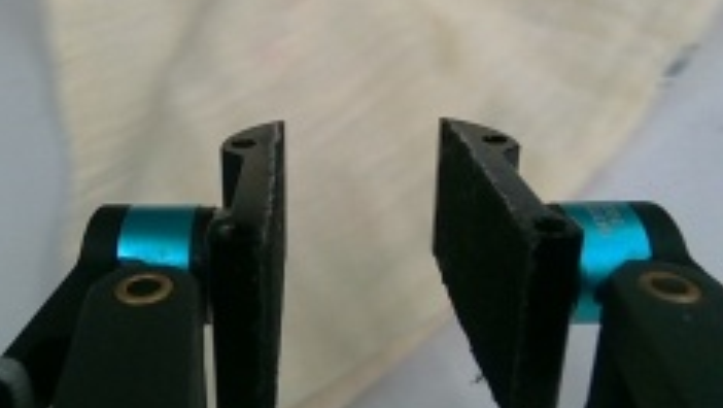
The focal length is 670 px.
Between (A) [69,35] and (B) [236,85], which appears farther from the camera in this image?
(A) [69,35]

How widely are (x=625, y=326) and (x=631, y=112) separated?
5.89 inches

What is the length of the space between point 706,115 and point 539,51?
5.0 cm

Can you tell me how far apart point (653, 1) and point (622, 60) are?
0.065ft

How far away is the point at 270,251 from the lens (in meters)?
0.077

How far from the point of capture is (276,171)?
0.302ft

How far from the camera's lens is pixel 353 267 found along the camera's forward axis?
0.180 meters

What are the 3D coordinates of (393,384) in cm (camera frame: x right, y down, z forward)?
(0.7, 4.3, 16.5)

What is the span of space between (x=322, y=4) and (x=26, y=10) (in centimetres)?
11.7

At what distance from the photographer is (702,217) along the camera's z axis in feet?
0.611

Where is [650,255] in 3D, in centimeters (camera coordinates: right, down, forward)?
(3.2, 0.6, 8.0)

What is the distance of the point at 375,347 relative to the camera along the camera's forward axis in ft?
0.557

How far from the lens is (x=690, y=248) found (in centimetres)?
18.2

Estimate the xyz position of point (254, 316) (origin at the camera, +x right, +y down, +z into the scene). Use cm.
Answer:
(-1.2, 1.2, 7.5)

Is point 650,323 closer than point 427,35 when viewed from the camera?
Yes

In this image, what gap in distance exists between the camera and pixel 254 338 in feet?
0.249

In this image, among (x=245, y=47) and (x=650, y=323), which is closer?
(x=650, y=323)

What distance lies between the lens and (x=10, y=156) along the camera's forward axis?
0.662 ft

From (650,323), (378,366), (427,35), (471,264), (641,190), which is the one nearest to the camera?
(650,323)

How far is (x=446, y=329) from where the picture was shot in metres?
0.172

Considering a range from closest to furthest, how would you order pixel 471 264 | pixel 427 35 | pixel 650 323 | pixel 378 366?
pixel 650 323
pixel 471 264
pixel 378 366
pixel 427 35

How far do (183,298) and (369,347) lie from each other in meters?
0.108
